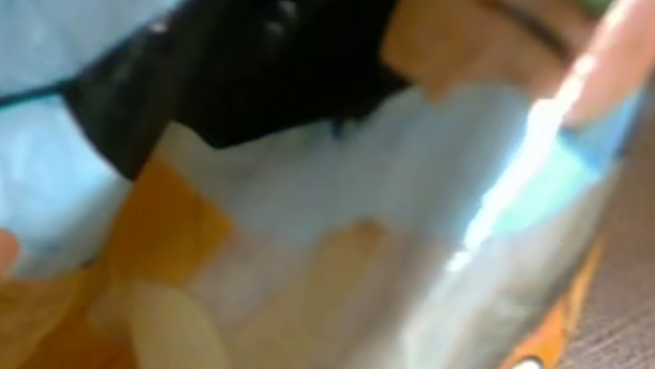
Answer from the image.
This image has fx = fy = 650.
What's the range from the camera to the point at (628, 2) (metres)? 0.053 metres
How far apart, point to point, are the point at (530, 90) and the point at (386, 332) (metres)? 0.024 metres
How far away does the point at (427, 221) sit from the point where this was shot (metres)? 0.057 metres
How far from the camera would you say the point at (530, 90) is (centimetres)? 5.5 centimetres
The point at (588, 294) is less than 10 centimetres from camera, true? No
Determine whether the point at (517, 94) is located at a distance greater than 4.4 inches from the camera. No
